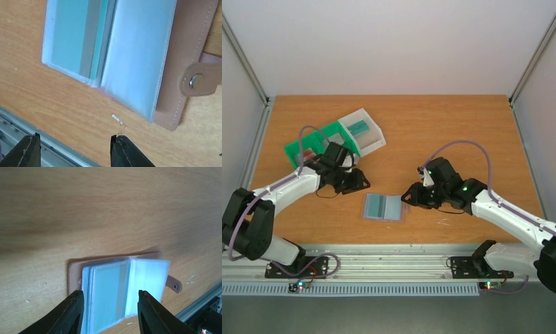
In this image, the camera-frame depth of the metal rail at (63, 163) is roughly 0.31 m.
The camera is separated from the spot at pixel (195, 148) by 0.20 m.
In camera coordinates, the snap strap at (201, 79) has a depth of 0.16 m.
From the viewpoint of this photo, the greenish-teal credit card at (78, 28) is 0.22 m away.
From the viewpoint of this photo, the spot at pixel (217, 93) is 0.18 m away.
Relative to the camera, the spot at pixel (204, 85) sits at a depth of 0.16 m.
